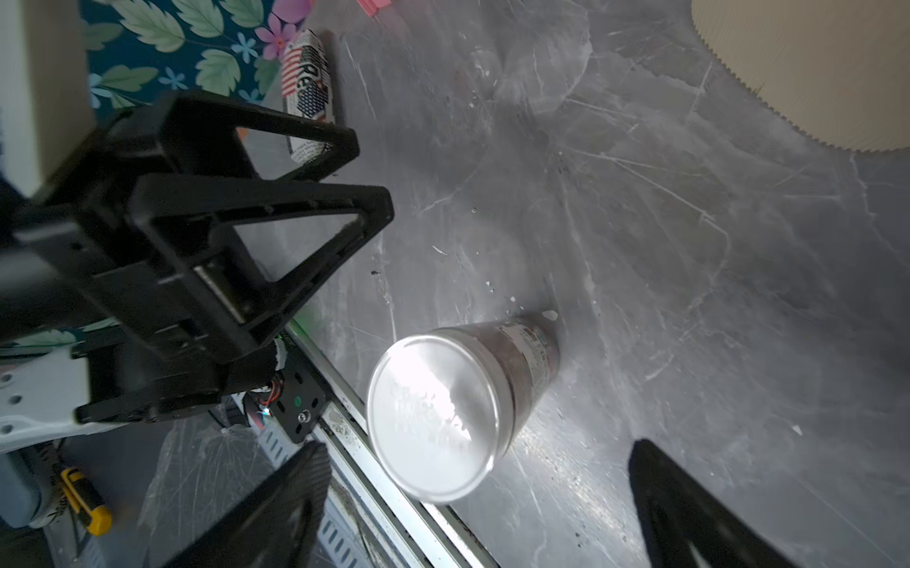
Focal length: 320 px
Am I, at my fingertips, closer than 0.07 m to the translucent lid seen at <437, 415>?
yes

